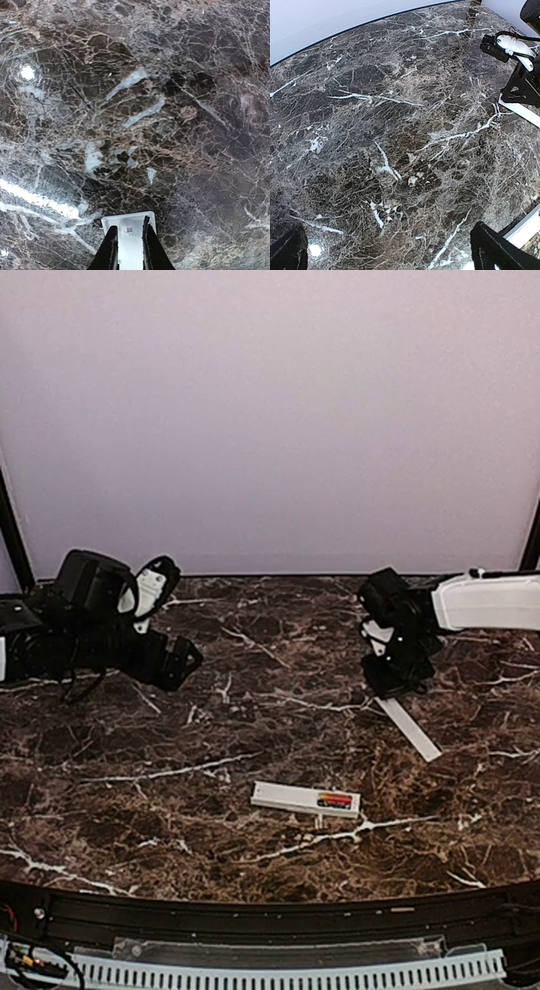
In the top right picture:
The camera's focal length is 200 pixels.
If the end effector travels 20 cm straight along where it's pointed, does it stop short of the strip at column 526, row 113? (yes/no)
yes
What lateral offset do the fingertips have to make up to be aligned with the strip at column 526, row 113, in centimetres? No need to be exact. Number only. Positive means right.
+29
